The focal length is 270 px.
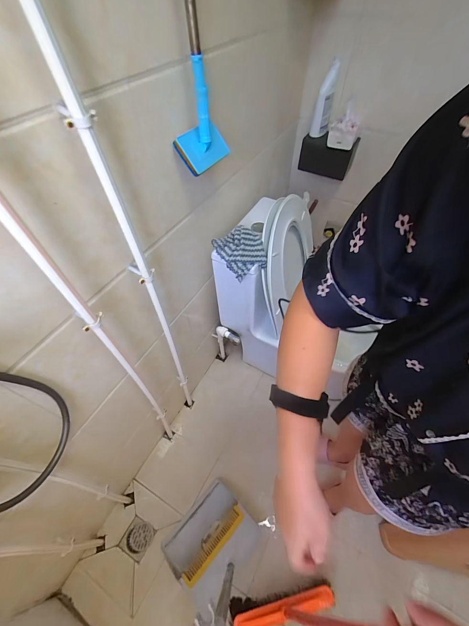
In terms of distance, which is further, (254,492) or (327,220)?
(327,220)

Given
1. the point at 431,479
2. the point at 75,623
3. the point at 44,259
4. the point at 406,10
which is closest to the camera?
the point at 44,259

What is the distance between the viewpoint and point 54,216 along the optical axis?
1.407 feet

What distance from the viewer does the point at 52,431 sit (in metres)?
0.603

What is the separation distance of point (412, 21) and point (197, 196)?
30.69 inches

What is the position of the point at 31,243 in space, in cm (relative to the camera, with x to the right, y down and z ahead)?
(-27.4, -9.4, 36.3)

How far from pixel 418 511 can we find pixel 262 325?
656 millimetres

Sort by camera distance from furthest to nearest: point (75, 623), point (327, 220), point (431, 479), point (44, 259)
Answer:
1. point (327, 220)
2. point (75, 623)
3. point (431, 479)
4. point (44, 259)

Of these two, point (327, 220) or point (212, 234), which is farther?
point (327, 220)

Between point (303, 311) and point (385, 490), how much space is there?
0.472 m

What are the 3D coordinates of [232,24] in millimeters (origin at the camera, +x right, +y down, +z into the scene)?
(-4, -658, 614)

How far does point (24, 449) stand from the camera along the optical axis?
56.0 cm

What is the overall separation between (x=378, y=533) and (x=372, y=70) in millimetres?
1594

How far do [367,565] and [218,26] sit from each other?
1637 mm

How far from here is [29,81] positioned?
341 mm

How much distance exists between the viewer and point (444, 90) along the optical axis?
89.3 cm

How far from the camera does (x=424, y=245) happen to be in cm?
22.0

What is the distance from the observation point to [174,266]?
32.39 inches

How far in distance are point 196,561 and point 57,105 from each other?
1.239 m

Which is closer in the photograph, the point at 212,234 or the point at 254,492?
the point at 212,234

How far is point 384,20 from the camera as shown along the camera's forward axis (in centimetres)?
75.0

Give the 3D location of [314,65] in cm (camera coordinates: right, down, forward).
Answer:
(24.3, -75.6, 82.1)

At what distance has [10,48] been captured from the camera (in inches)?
12.20
